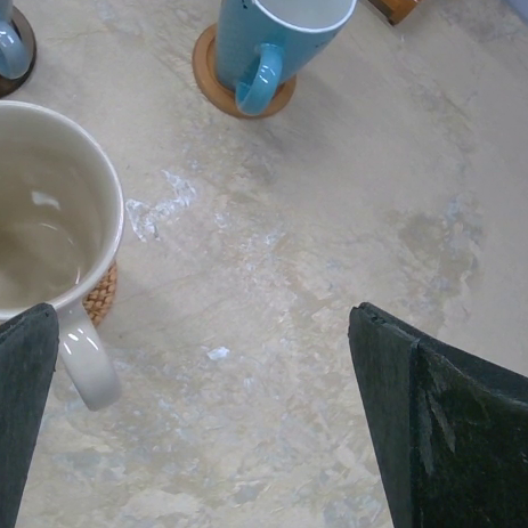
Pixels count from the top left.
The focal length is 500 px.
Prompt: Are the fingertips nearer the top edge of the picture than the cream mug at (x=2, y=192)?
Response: no

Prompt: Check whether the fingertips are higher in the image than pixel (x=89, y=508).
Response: yes

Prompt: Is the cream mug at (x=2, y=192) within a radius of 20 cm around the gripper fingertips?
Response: yes

